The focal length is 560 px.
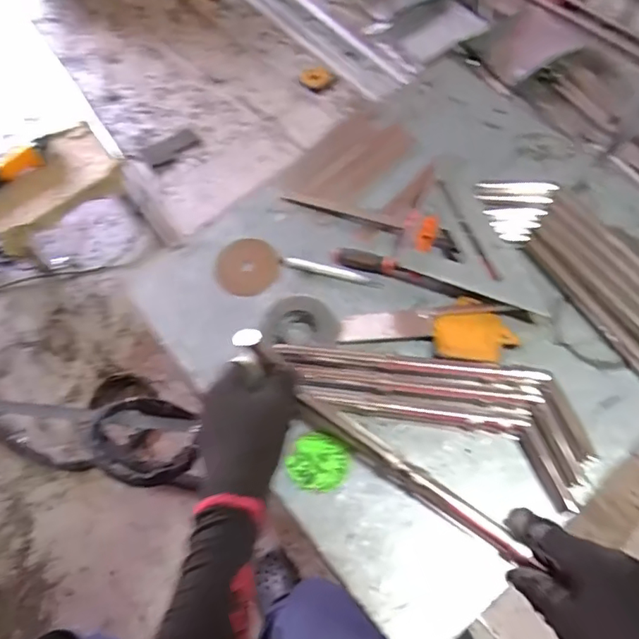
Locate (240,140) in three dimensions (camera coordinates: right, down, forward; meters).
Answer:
(-0.283, -0.644, 2.027)

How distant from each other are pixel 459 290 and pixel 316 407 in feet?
0.75

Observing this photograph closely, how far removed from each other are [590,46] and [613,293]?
1.74 meters

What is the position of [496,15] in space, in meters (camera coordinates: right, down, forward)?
(0.632, -1.081, 2.004)

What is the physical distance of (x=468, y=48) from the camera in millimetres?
2171

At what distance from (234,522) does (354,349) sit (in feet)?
0.89

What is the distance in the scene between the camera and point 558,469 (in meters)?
0.57

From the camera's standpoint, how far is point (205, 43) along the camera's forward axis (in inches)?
91.68

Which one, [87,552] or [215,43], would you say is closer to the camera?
[87,552]

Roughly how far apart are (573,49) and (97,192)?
171.8 cm

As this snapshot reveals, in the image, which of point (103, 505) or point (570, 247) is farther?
point (103, 505)

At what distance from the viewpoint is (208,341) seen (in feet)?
2.26

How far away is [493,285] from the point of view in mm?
659

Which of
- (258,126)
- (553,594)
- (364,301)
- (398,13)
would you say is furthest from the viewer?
(398,13)

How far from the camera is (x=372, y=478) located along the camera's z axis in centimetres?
59.4

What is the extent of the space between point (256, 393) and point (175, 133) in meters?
1.80

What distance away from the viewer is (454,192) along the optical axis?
71.5 centimetres

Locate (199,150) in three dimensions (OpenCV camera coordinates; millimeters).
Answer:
(-429, -603, 2010)

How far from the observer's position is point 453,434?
614 millimetres

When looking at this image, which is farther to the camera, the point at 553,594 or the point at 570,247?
the point at 570,247

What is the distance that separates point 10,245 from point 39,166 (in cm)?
25.2

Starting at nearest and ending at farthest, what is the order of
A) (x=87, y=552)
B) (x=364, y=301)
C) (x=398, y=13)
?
(x=364, y=301) < (x=87, y=552) < (x=398, y=13)

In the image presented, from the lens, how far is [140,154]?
81.17 inches
